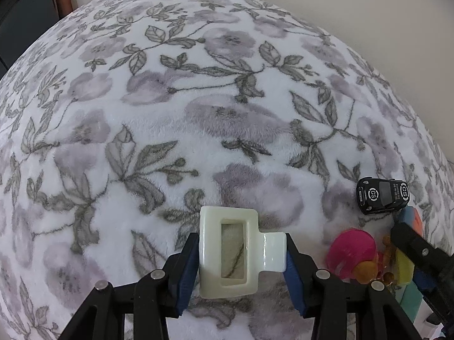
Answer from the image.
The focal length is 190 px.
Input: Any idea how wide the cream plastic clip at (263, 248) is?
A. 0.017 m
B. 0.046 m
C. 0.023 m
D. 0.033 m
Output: B
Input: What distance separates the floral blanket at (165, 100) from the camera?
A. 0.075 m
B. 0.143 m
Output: B
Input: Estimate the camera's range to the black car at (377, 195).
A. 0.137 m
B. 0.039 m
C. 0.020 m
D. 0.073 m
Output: A
